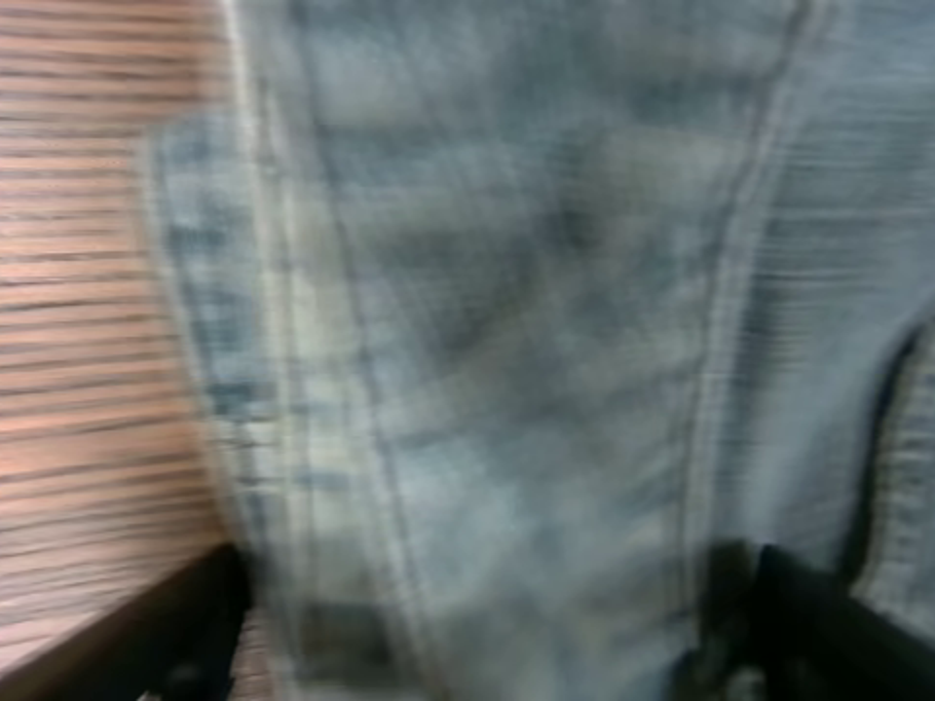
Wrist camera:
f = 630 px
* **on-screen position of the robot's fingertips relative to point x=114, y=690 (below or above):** above
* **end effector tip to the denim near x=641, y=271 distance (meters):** 0.05
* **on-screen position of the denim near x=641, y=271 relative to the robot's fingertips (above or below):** above
